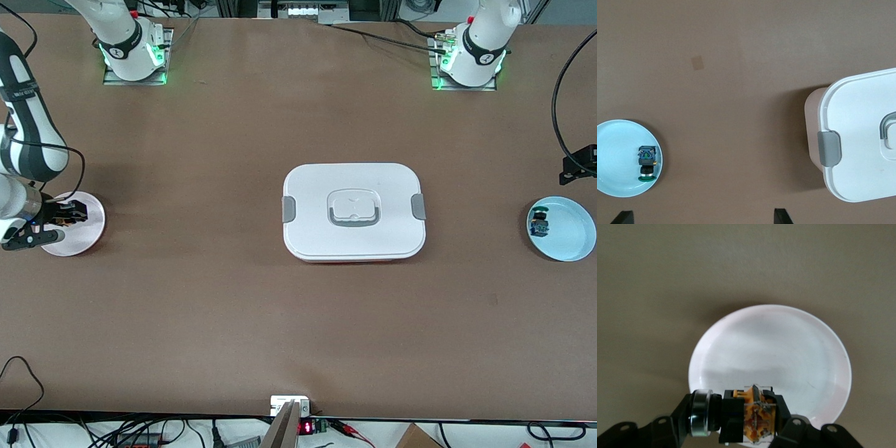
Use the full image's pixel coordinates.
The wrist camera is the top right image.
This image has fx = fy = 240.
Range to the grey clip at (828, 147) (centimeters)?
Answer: 42 centimeters
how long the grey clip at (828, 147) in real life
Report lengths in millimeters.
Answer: 67 millimeters
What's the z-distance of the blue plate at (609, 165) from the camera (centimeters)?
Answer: 55 centimeters
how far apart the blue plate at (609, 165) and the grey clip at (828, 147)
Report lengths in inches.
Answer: 19 inches
